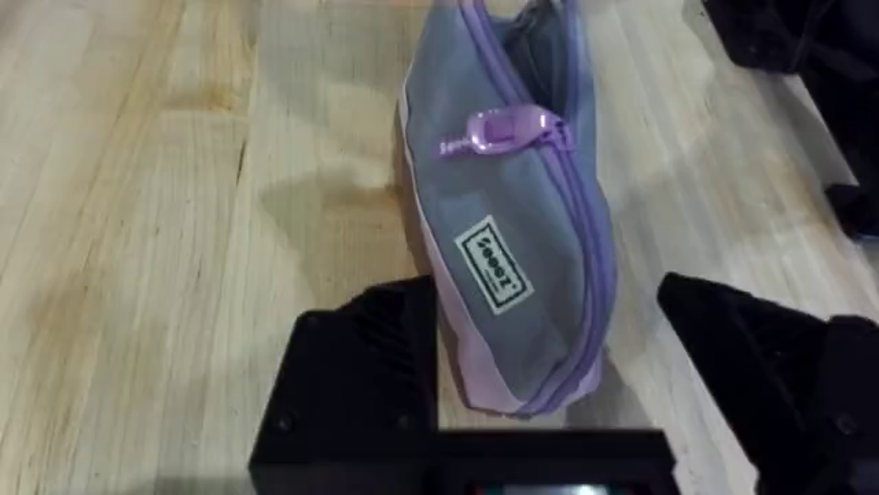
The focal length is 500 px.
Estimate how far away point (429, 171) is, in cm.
24.1
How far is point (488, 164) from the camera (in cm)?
21.4
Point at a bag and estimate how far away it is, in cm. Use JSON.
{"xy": [499, 94], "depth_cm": 20.7}
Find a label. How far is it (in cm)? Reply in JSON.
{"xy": [496, 270], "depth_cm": 21.5}
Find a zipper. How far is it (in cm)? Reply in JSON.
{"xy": [563, 380], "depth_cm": 20.4}
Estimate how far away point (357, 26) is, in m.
0.346
